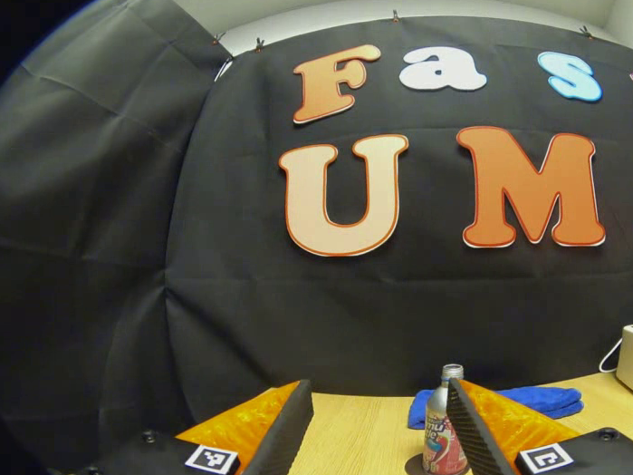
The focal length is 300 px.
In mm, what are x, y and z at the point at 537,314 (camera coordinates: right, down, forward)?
(459, 178, 459)

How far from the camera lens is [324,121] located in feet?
2.419

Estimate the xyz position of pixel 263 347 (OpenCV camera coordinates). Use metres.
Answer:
(-0.138, 0.297, 0.652)

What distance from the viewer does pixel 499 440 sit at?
6.3cm

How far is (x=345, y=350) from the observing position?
23.27 inches

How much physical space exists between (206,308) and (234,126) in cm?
60.1

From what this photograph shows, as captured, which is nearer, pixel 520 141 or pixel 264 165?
pixel 520 141

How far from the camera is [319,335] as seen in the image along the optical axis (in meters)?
0.613

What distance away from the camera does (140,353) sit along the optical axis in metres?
0.532

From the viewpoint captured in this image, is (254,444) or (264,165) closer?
(254,444)

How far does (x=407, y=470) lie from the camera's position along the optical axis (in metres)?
0.252

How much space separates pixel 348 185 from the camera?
649 millimetres

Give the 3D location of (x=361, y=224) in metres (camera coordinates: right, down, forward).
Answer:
(0.096, -0.032, 0.614)

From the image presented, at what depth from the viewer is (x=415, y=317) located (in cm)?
54.9

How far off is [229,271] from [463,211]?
1.844 ft

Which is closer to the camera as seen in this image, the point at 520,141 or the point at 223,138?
the point at 520,141

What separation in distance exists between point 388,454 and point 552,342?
0.454 meters

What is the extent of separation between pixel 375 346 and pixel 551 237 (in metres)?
0.472

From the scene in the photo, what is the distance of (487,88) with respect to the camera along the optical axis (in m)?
0.582

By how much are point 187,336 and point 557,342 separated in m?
0.877

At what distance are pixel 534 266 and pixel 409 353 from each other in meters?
0.343
